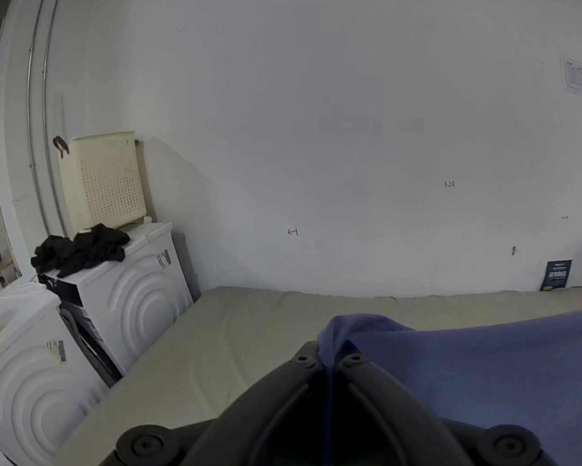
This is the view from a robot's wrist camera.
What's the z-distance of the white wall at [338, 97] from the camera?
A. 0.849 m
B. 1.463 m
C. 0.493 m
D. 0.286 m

A.

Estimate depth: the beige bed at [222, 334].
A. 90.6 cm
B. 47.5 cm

A.

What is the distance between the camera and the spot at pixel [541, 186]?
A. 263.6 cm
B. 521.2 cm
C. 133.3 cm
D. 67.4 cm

D.

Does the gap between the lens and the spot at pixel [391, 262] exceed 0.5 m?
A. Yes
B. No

A.

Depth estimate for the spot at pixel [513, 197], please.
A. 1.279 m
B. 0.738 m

B.

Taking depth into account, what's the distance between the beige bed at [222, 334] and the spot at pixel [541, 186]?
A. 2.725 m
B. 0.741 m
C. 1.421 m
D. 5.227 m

C.

